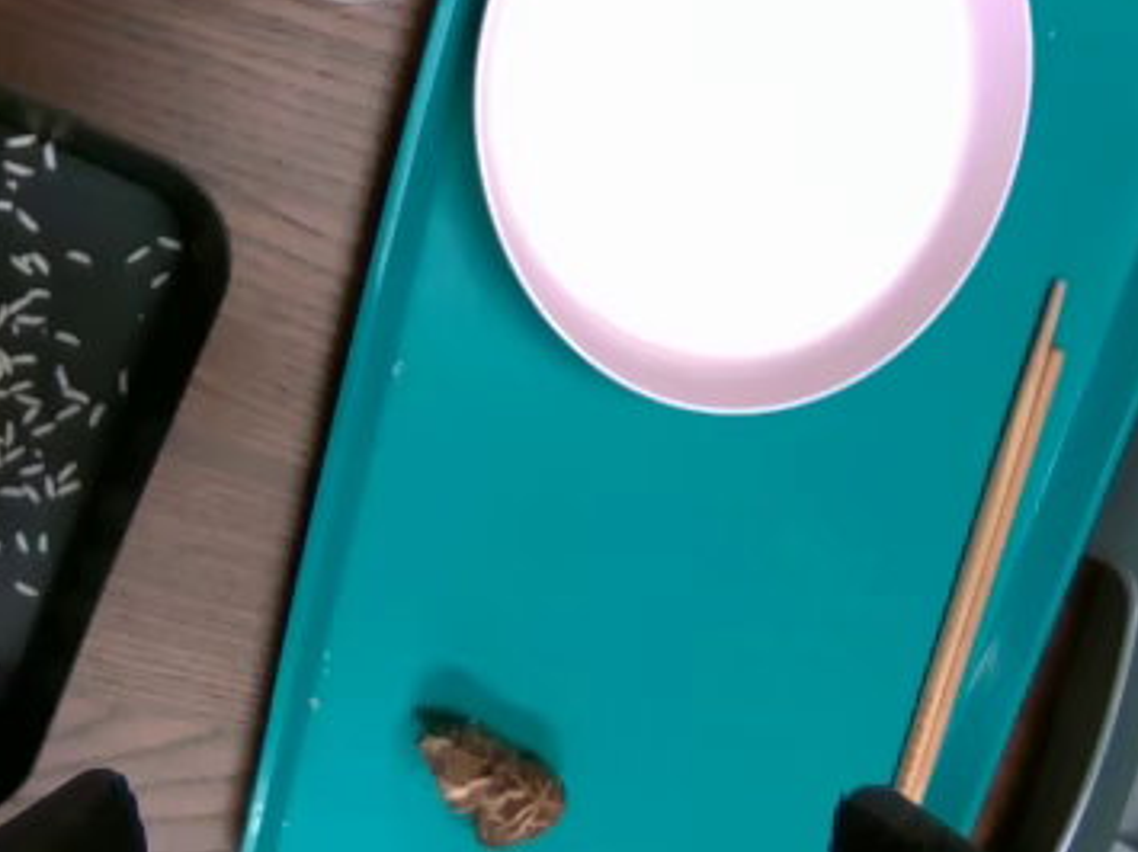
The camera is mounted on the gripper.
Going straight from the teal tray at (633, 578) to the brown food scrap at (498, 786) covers 8.5 cm.
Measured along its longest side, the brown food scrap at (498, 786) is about 5.2 cm.
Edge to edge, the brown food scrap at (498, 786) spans 2.8 cm.
